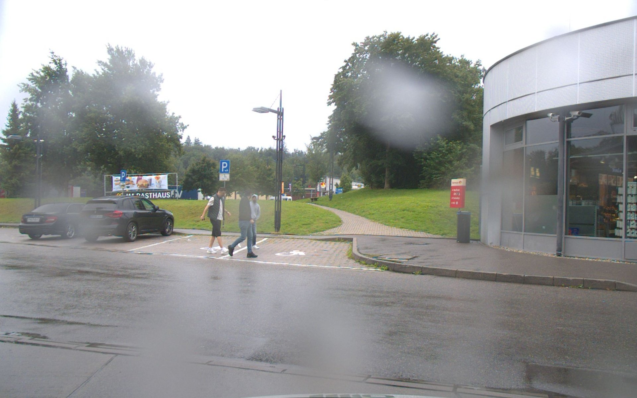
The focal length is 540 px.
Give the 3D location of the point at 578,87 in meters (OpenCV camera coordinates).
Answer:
(6.37, -2.59, 13.39)

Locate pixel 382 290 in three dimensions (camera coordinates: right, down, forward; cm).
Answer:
(99, 153, 913)

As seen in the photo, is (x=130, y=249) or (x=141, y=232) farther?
(x=141, y=232)

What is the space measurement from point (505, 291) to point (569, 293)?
1080 mm

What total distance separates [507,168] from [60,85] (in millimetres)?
48406

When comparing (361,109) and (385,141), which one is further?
(385,141)

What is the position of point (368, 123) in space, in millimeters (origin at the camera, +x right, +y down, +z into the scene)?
(3812, -5879, 45767)

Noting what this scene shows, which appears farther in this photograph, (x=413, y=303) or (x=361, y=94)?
(x=361, y=94)

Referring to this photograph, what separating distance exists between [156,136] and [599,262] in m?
46.1

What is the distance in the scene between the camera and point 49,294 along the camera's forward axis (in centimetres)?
873

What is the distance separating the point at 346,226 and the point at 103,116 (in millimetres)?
33870

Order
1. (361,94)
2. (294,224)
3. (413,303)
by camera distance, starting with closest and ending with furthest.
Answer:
(413,303), (294,224), (361,94)

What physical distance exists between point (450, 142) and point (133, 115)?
95.1ft

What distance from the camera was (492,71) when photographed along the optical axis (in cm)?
1703

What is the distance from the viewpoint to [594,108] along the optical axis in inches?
543

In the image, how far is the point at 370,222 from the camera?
2602 cm

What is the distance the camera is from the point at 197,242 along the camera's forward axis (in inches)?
762

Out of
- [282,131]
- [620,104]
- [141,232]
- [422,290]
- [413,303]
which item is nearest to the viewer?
[413,303]

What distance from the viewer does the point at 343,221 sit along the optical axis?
25853mm

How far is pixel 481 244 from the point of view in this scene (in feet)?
55.0

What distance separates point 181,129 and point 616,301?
50463mm

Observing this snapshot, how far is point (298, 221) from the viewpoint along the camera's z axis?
25.5 meters

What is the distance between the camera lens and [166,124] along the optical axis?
53.7 meters
